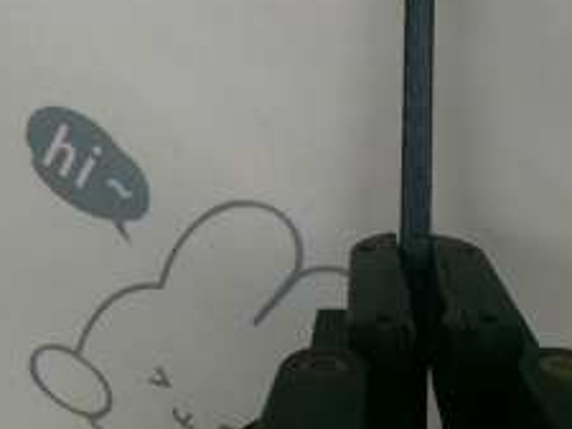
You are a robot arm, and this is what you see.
The depth of the surface at (x=377, y=305) is 8 cm.
The real-world distance between the tray at pixel (x=207, y=69) and the chopstick at pixel (x=418, y=97) is approximately 5 cm.
The front-to-back separation from the chopstick at pixel (x=418, y=97) back to the tray at pixel (x=207, y=69) is 3 cm.
In camera coordinates, the surface at (x=136, y=277) has a depth of 13 cm.
In camera coordinates, the surface at (x=527, y=384) has a depth of 6 cm.
A straight line from the surface at (x=471, y=204) to the surface at (x=377, y=305) would be 4 cm long.
The distance from the camera to the surface at (x=293, y=321) is 12 cm.
The surface at (x=163, y=143) appears at a camera distance of 13 cm.
